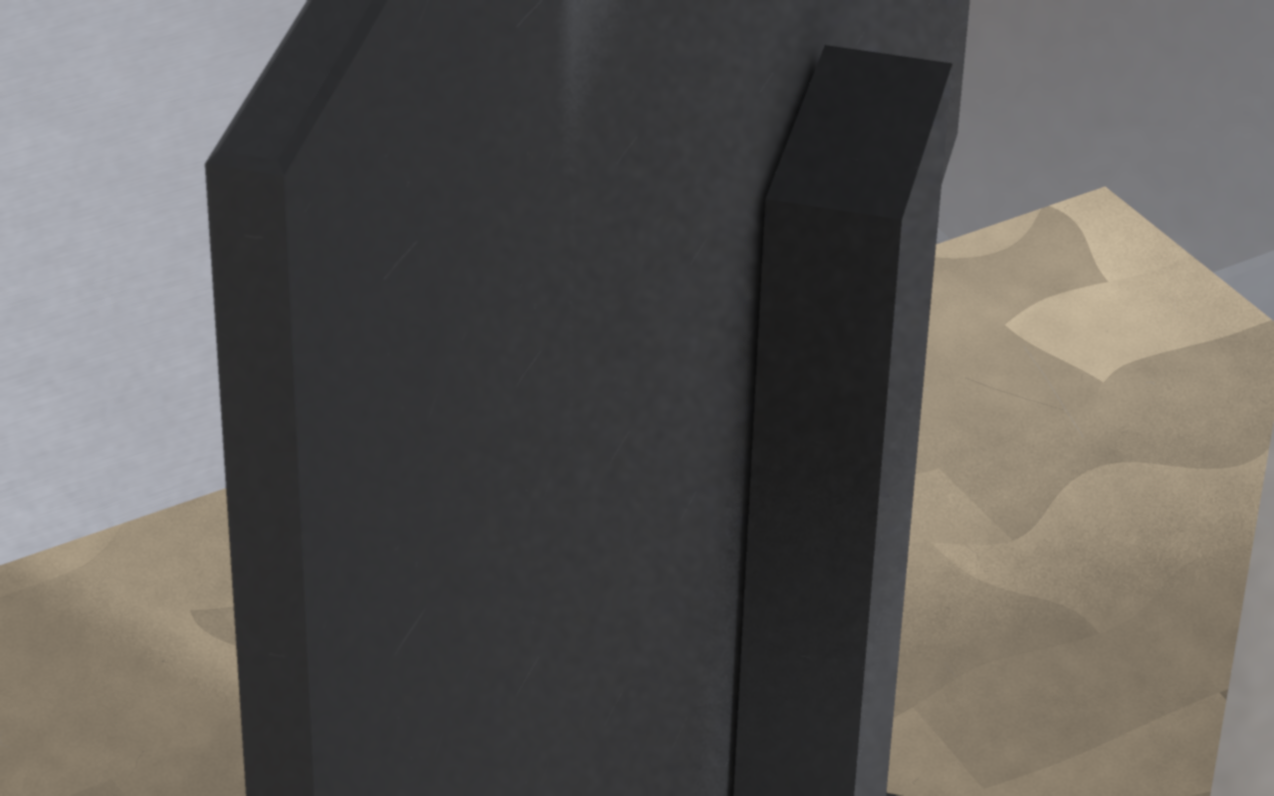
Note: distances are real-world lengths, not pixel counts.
direct distance pixel (30, 450)–pixel (687, 533) ... 1876 millimeters.
depth margin pixel (30, 450) over pixel (965, 99) ... 386 millimeters.
closer to camera (pixel (961, 16) vs pixel (687, 533)) ... Pixel (687, 533).
which farther pixel (691, 278) vs pixel (708, 787) ... Pixel (708, 787).
true distance pixel (691, 278) to pixel (734, 789) ... 177 millimeters.
pixel (708, 787) / pixel (965, 99) distance ... 1396 millimeters.
